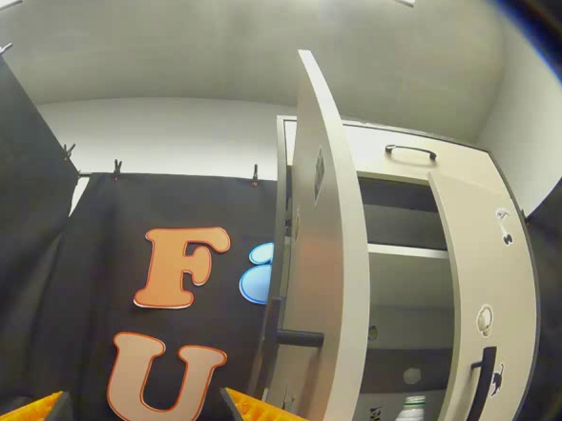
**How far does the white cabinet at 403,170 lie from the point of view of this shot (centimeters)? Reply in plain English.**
In this image, the depth of the white cabinet at 403,170 is roughly 54.6 cm.

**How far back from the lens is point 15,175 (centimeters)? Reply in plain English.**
Measured from the camera, point 15,175 is 54.6 cm away.

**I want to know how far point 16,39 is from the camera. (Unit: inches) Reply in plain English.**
Point 16,39 is at a depth of 48.6 in.

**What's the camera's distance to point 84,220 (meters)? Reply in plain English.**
The z-distance from the camera to point 84,220 is 0.847 m.

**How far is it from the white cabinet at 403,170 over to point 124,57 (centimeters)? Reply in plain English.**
The estimated distance from point 124,57 to the white cabinet at 403,170 is 203.9 cm.

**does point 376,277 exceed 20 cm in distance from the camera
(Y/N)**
Y

